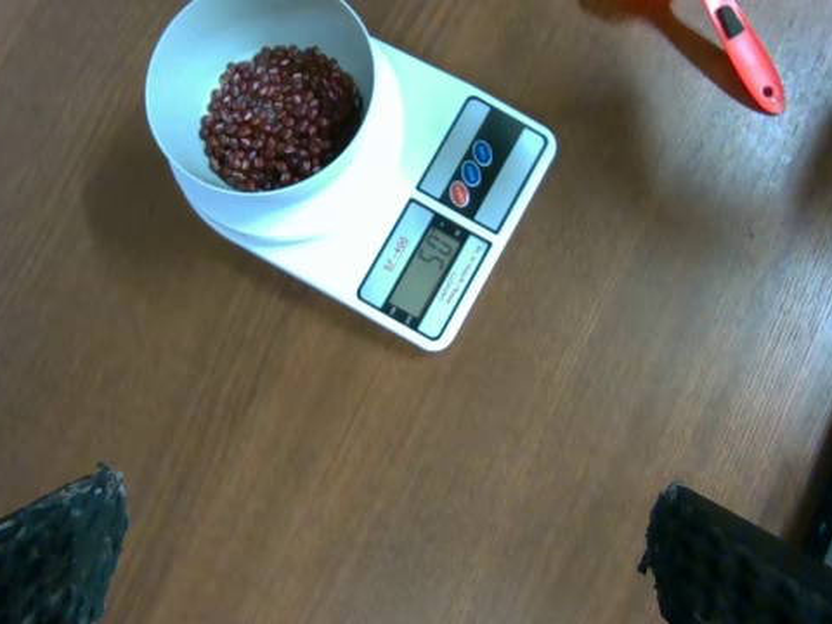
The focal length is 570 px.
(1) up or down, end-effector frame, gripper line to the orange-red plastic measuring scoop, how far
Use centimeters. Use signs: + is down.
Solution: -6.9
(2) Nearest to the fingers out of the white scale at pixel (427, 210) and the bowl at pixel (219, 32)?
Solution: white scale
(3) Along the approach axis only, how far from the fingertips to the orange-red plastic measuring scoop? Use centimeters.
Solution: 30.5
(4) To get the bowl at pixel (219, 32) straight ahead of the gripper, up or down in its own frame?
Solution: up
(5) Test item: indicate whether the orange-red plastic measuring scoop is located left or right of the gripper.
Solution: right
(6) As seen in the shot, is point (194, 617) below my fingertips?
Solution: yes
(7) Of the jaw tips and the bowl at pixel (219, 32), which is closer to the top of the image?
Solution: the bowl at pixel (219, 32)
